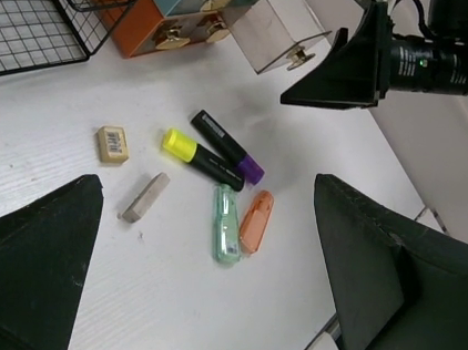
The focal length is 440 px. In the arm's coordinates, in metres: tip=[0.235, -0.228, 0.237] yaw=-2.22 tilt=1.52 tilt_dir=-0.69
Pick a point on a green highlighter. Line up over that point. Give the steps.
Green highlighter: at (226, 248)
Where the gripper would land: (11, 313)
Offset right in the image ≈ 0.179 m
Offset up in the image ≈ 0.085 m
Image right, in the arm's axes = (cos(yaw), sin(yaw)) = (cos(-2.22), sin(-2.22)) = (-0.605, -0.797)
Image up, in the arm's axes = (-sin(yaw), cos(yaw)) = (0.797, -0.605)
Move = offset right * image right + offset up * image up = 0.179 * (-0.605, -0.797) + 0.085 * (0.797, -0.605) = (-0.041, -0.194) m
New position = tip + move = (0.235, -0.228) + (-0.041, -0.194) = (0.194, -0.422) m
Length of the move = sqrt((-0.041)^2 + (-0.194)^2) = 0.198 m
Lined up to begin with (within 0.02 m)? 0.198 >= 0.02, so no
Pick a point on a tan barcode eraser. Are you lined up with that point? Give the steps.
Tan barcode eraser: at (111, 135)
Where the gripper would land: (11, 313)
Offset right in the image ≈ 0.043 m
Offset up in the image ≈ 0.160 m
Image right, in the arm's axes = (cos(yaw), sin(yaw)) = (cos(-2.22), sin(-2.22)) = (-0.605, -0.797)
Image up, in the arm's axes = (-sin(yaw), cos(yaw)) = (0.797, -0.605)
Move = offset right * image right + offset up * image up = 0.043 * (-0.605, -0.797) + 0.160 * (0.797, -0.605) = (0.102, -0.131) m
New position = tip + move = (0.235, -0.228) + (0.102, -0.131) = (0.337, -0.359) m
Length of the move = sqrt(0.102^2 + (-0.131)^2) = 0.166 m
Lined up (within 0.02 m)? 0.166 >= 0.02, so no
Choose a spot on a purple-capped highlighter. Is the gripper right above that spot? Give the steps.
Purple-capped highlighter: at (207, 126)
Where the gripper would land: (11, 313)
Offset right in the image ≈ 0.153 m
Offset up in the image ≈ 0.220 m
Image right, in the arm's axes = (cos(yaw), sin(yaw)) = (cos(-2.22), sin(-2.22)) = (-0.605, -0.797)
Image up, in the arm's axes = (-sin(yaw), cos(yaw)) = (0.797, -0.605)
Move = offset right * image right + offset up * image up = 0.153 * (-0.605, -0.797) + 0.220 * (0.797, -0.605) = (0.083, -0.255) m
New position = tip + move = (0.235, -0.228) + (0.083, -0.255) = (0.318, -0.483) m
Length of the move = sqrt(0.083^2 + (-0.255)^2) = 0.268 m
Lined up (within 0.02 m)? 0.268 >= 0.02, so no
